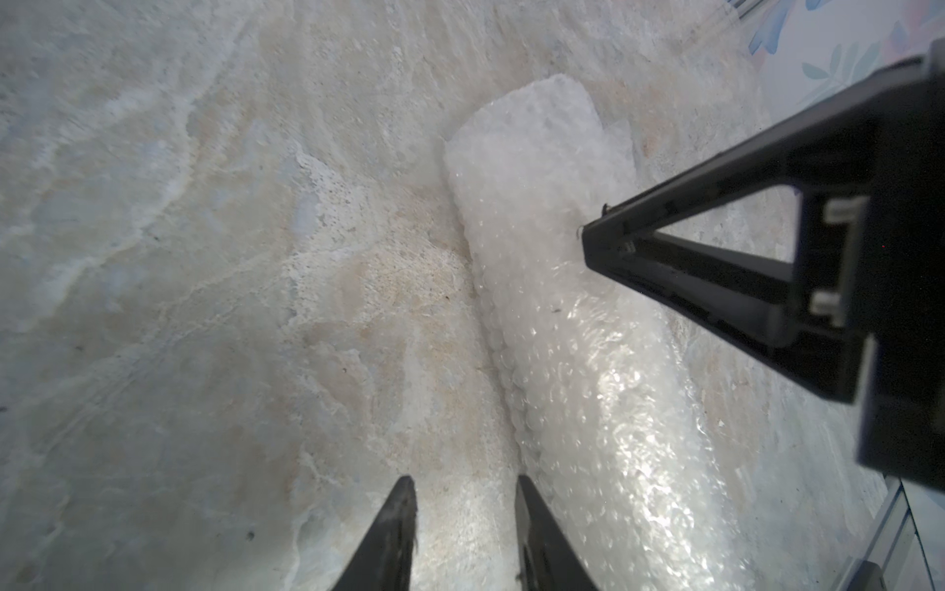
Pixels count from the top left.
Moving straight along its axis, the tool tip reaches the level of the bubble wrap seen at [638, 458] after 1.1 in.
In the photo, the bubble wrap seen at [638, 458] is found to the right of the gripper.
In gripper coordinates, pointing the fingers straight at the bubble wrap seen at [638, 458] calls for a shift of 2.7 in to the right and 0.9 in down.
